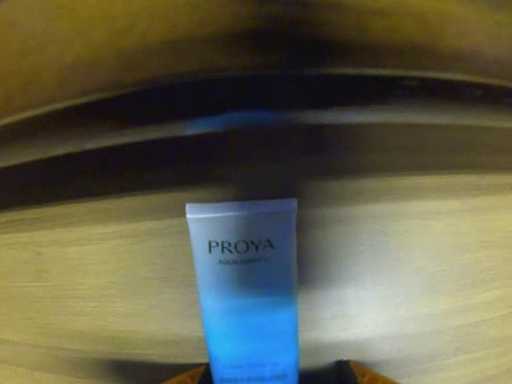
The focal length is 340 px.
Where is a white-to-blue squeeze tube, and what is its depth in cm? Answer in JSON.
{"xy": [244, 283], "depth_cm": 10.7}
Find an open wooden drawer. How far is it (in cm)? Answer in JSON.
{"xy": [46, 305], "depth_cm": 14.7}
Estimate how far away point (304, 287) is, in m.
0.149
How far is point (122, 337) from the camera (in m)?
0.146
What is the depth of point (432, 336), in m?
0.146
